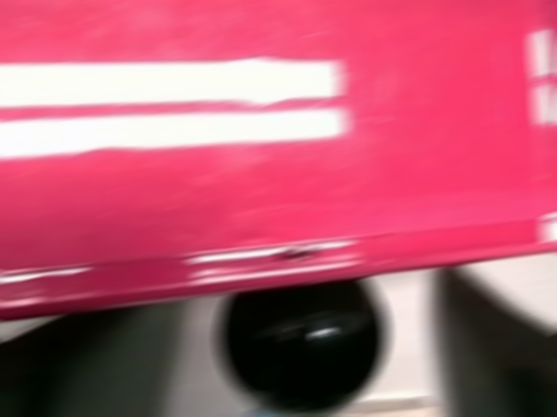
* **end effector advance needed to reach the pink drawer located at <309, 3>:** 3.3 cm
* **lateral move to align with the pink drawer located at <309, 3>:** right 0.1 cm
